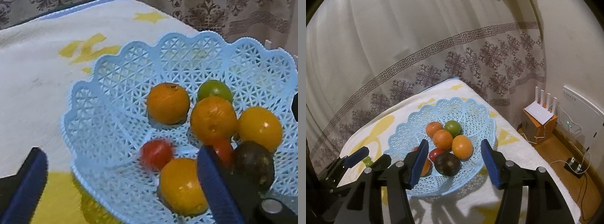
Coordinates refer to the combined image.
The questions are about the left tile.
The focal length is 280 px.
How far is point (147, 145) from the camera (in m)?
0.207
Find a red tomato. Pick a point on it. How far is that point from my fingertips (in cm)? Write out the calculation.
Where the fingertips would meet: pixel (121, 151), depth ≈ 13.1 cm
Red tomato: pixel (155, 154), depth ≈ 20.0 cm
Ahead = object depth − fingertip depth = 20.0 − 13.1 = 6.9 cm
Right of the fingertips ≈ 2.5 cm
Down from the fingertips ≈ 2.1 cm
Total distance = √(ahead² + right² + down²) = √(6.9² + 2.5² + 2.1²) = 7.6 cm
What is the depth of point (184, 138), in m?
0.234
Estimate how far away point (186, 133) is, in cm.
23.7
